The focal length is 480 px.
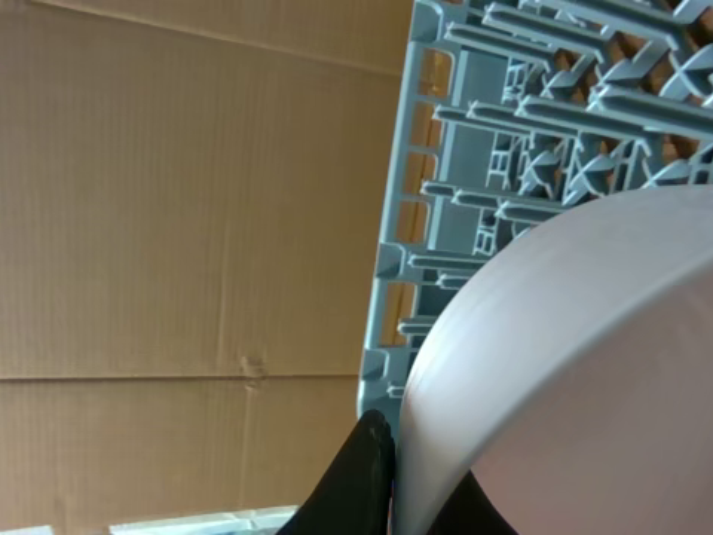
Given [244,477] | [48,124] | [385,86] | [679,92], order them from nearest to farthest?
[679,92] → [48,124] → [385,86] → [244,477]

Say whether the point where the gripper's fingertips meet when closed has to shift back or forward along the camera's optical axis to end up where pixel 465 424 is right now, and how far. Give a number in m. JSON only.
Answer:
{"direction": "back", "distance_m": 0.031}

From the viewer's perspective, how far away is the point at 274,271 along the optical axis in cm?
58.1

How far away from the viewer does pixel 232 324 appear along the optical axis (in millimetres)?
586

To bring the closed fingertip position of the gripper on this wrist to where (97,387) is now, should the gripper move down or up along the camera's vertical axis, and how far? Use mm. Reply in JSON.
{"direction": "down", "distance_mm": 102}

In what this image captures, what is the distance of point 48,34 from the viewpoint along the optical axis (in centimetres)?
46.4

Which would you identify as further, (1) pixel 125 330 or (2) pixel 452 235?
(1) pixel 125 330

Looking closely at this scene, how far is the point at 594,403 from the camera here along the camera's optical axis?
0.100 m

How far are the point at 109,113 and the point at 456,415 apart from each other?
20.77 inches

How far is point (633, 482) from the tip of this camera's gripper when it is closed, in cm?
6.3

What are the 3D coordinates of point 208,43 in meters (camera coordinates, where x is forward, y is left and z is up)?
(0.499, 0.149, 0.227)

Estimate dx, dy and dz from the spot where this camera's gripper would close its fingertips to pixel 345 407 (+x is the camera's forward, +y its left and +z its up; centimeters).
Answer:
(56.4, 2.0, -15.7)

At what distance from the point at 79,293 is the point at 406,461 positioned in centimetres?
55.0

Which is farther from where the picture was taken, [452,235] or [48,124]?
[48,124]

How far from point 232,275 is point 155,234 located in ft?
0.305

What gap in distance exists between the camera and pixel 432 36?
0.371 meters

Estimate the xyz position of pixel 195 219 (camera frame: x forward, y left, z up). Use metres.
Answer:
(0.542, 0.175, 0.053)

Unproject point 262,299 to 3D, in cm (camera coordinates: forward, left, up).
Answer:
(58.7, 11.2, -3.8)

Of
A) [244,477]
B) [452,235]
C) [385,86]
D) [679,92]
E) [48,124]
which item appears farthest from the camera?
[244,477]

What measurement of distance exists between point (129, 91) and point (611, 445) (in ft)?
1.721

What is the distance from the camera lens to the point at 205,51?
50.0cm

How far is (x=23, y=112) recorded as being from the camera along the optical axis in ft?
1.560

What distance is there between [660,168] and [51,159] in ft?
1.721

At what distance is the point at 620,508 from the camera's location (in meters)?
0.108

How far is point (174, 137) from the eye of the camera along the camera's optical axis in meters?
0.514

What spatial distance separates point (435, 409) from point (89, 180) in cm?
52.7

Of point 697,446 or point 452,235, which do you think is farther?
point 452,235
